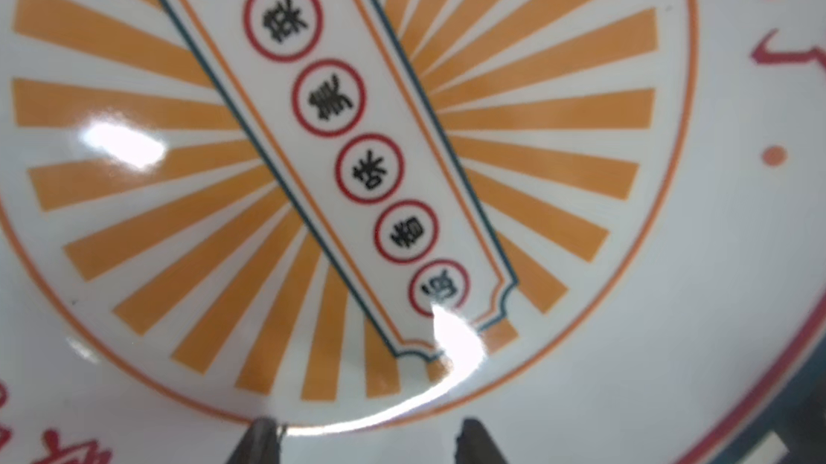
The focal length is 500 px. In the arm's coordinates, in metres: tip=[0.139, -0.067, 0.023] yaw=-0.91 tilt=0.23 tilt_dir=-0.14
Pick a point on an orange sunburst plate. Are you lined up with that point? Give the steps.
Orange sunburst plate: at (365, 65)
Where the gripper would land: (355, 398)
Offset right in the image ≈ 0.003 m
Offset up in the image ≈ 0.065 m
Image right, in the arm's axes = (cos(yaw), sin(yaw)) = (cos(-0.91), sin(-0.91)) = (0.614, -0.790)
Image up, in the arm's axes = (-sin(yaw), cos(yaw)) = (0.790, 0.614)
Move = offset right · image right + offset up · image up = 0.003 · (0.614, -0.790) + 0.065 · (0.790, 0.614) = (0.053, 0.038) m
Goal = tip + move = (0.139, -0.067) + (0.053, 0.038) = (0.192, -0.029) m
Distance to move = √(0.053² + 0.038²) = 0.065 m
Lined up (within 0.02 m)? 0.065 ≥ 0.02, so no
